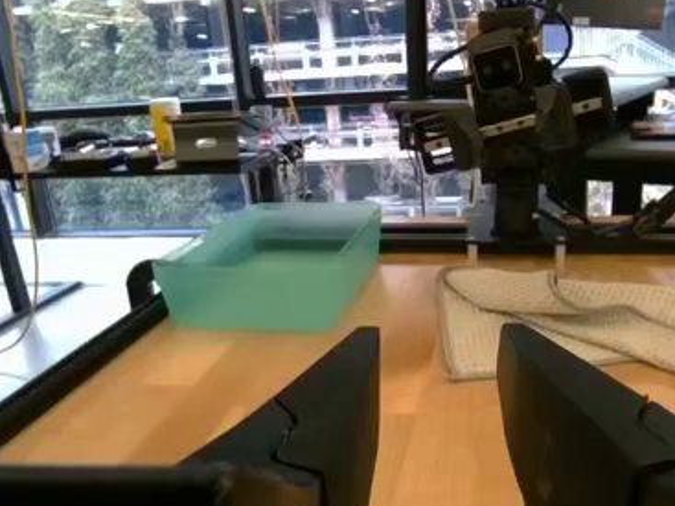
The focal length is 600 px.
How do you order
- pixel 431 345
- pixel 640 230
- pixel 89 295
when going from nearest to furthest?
pixel 431 345 → pixel 640 230 → pixel 89 295

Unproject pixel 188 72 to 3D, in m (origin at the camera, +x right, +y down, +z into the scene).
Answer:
(-0.735, -0.899, 3.033)

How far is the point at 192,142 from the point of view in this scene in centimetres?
192.7

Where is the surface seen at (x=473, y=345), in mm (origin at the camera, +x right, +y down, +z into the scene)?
(115, 77, 491)

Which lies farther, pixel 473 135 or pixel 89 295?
pixel 89 295

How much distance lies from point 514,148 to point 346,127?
2.354 metres

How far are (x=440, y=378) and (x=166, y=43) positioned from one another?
2958 mm

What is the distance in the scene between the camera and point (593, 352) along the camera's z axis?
0.461 m

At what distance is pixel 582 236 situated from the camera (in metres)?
0.711

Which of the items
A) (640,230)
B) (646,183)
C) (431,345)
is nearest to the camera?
(431,345)

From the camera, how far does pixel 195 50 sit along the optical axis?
118.01 inches

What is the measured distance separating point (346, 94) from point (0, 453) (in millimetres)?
2598

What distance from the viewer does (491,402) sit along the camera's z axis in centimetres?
41.2

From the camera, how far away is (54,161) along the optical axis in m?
2.059

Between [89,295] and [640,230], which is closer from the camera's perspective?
[640,230]

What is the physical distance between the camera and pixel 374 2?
8.883 feet

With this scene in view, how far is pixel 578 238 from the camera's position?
71.3 cm

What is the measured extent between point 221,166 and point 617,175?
1259mm

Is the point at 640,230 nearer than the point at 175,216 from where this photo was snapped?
Yes

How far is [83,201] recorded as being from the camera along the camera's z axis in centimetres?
333.3

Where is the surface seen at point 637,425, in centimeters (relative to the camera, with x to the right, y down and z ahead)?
(3.4, 2.0, 6.4)

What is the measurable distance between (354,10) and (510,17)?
2336 mm

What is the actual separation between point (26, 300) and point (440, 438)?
2.662 metres
